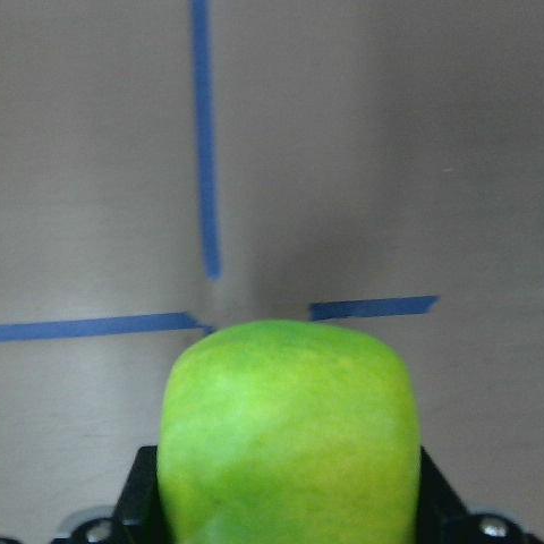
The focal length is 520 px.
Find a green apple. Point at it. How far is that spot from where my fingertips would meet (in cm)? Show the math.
Where the fingertips would meet: at (285, 462), depth ≈ 16.0 cm
Green apple: at (290, 436), depth ≈ 13.1 cm
Forward = object depth − fingertip depth = 13.1 − 16.0 = -2.9 cm
Right of the fingertips ≈ -0.1 cm
Down from the fingertips ≈ -1.7 cm
Distance = √(forward² + right² + down²) = √((-2.9)² + (-0.1)² + (-1.7)²) = 3.4 cm
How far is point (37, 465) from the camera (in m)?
0.31
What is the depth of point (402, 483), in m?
0.13
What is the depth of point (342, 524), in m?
0.13
